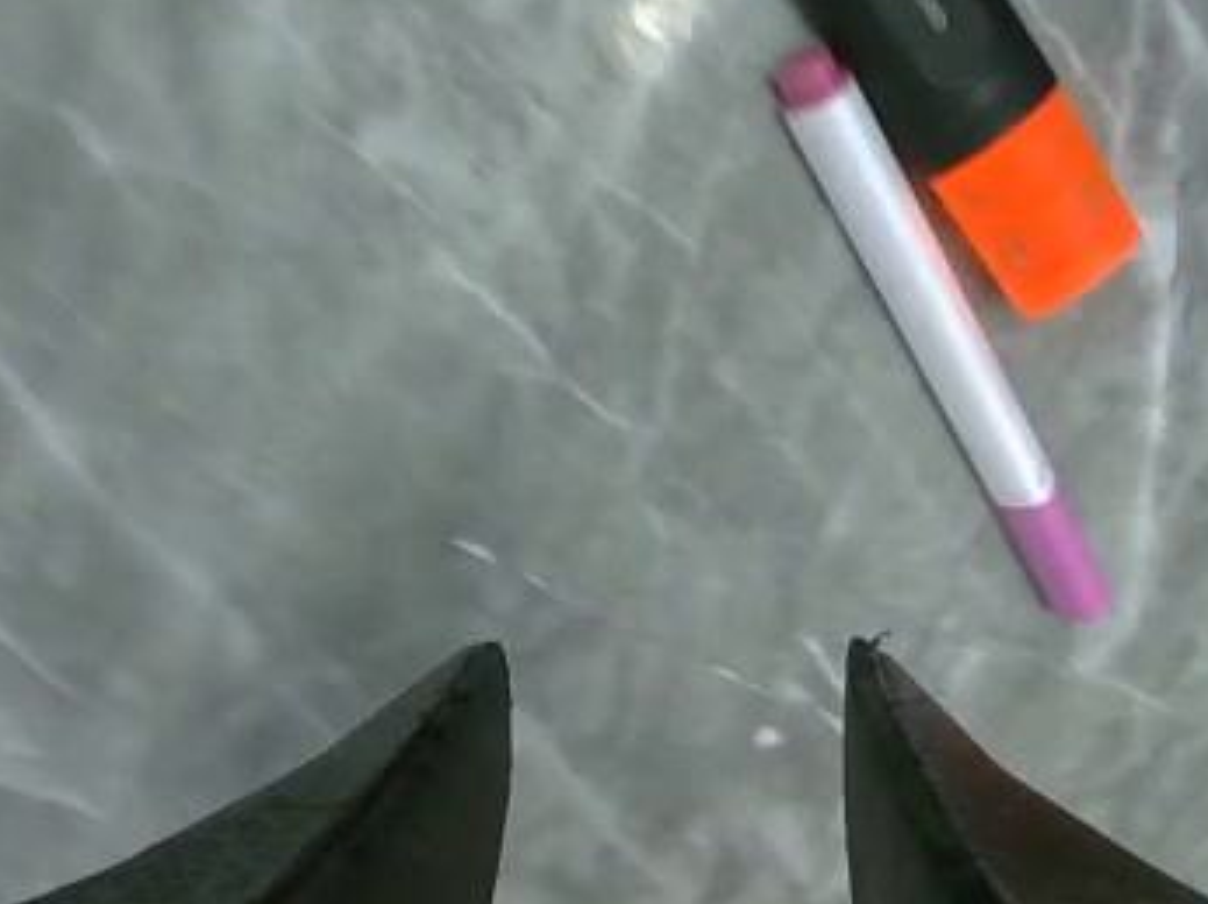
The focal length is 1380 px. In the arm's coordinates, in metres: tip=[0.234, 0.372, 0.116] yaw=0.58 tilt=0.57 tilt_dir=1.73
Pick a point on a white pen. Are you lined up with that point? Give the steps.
White pen: at (836, 130)
Spot straight below the gripper: (548, 413)
Offset right in the image: about 0.048 m
Offset up in the image: about 0.048 m
Image right, in the arm's axes = (cos(yaw), sin(yaw)) = (cos(0.58), sin(0.58)) = (0.836, 0.548)
Image up, in the arm's axes = (-sin(yaw), cos(yaw)) = (-0.548, 0.836)
Move = offset right * image right + offset up * image up = 0.048 * (0.836, 0.548) + 0.048 * (-0.548, 0.836) = (0.014, 0.066) m
Goal = tip + move = (0.234, 0.372) + (0.014, 0.066) = (0.248, 0.438) m
Distance to move = sqrt(0.014^2 + 0.066^2) = 0.067 m
Lined up (within 0.02 m)? 0.067 >= 0.02, so no
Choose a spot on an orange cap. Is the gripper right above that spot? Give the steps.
Orange cap: at (1035, 200)
Spot straight below the gripper: (548, 413)
Offset right in the image: about 0.081 m
Offset up in the image: about 0.036 m
Image right, in the arm's axes = (cos(yaw), sin(yaw)) = (cos(0.58), sin(0.58)) = (0.836, 0.548)
Image up, in the arm's axes = (-sin(yaw), cos(yaw)) = (-0.548, 0.836)
Move = offset right * image right + offset up * image up = 0.081 * (0.836, 0.548) + 0.036 * (-0.548, 0.836) = (0.048, 0.074) m
Goal = tip + move = (0.234, 0.372) + (0.048, 0.074) = (0.282, 0.446) m
Distance to move = sqrt(0.048^2 + 0.074^2) = 0.088 m
Lined up (within 0.02 m)? 0.088 >= 0.02, so no
